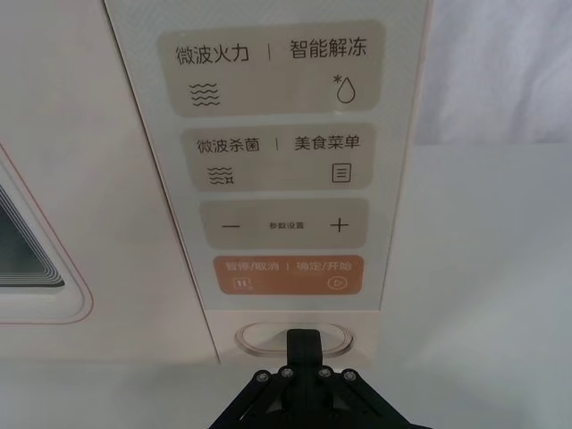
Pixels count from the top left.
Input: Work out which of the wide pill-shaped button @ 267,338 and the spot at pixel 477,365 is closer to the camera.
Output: wide pill-shaped button @ 267,338
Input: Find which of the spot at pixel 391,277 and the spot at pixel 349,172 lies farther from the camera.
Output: spot at pixel 391,277
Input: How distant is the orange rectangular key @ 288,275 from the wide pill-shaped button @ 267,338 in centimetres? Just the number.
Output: 4.6
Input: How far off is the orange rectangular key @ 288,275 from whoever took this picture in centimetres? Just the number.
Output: 14.1
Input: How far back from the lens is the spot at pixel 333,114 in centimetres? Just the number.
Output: 9.9
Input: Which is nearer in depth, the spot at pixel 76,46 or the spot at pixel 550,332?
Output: spot at pixel 76,46
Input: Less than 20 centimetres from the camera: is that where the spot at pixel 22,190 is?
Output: yes
